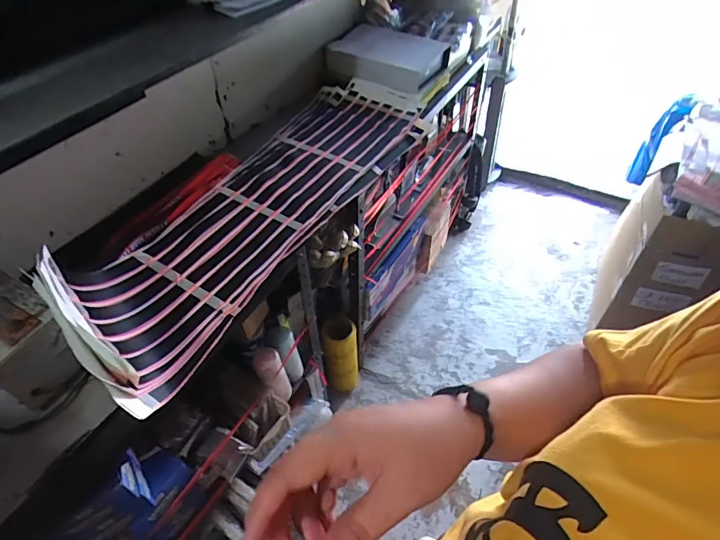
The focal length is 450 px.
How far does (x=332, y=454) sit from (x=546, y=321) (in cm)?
159.9

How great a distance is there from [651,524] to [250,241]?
0.771m

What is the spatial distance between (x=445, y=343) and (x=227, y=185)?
3.235 feet

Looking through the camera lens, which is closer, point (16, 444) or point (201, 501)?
point (16, 444)

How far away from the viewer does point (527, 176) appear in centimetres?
231.5

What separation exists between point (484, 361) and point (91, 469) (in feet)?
4.055

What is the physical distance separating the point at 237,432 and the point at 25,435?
0.362 metres

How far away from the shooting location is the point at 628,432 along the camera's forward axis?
23.9cm

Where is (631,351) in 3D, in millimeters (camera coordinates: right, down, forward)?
(193, 58, 318)

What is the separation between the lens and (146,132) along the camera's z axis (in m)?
0.892

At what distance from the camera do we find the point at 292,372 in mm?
1042

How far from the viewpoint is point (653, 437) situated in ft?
0.747

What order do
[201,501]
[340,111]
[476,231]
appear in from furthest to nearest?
[476,231] > [340,111] > [201,501]

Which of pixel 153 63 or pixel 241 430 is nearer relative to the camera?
pixel 153 63

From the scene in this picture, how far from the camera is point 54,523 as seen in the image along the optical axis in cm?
61.8

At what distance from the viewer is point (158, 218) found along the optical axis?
899mm

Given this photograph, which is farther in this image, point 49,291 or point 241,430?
point 241,430

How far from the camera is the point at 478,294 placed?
177.9 centimetres

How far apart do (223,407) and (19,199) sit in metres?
0.542

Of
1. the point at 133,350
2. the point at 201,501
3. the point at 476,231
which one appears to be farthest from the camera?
the point at 476,231

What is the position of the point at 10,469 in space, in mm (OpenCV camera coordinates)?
(-465, 265, 595)

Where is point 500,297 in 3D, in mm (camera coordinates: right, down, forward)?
(550, 108, 1752)

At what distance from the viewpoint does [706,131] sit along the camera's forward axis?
1429 millimetres
